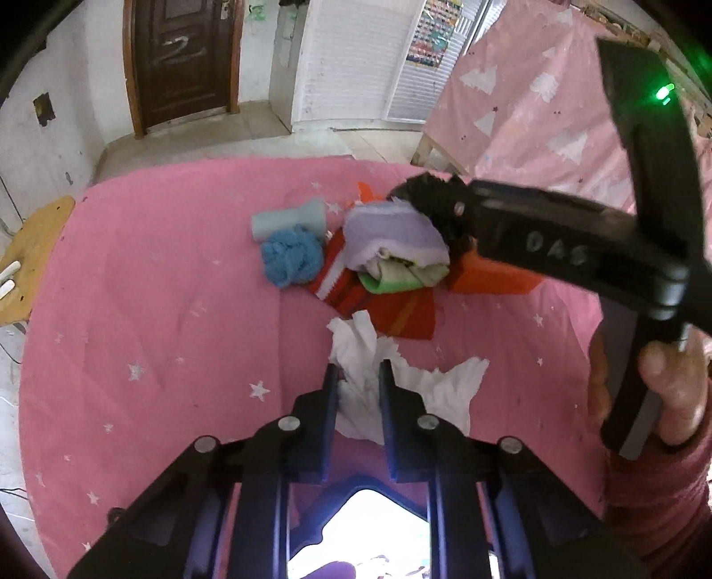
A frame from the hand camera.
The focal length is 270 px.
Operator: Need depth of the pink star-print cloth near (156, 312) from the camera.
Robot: Roughly 12.8 centimeters.
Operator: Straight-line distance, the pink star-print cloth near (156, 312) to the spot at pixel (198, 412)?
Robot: Roughly 6.5 centimeters.
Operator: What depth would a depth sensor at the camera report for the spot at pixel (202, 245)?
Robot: Roughly 15.7 centimeters.
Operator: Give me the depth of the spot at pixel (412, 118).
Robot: Roughly 189.0 centimeters.
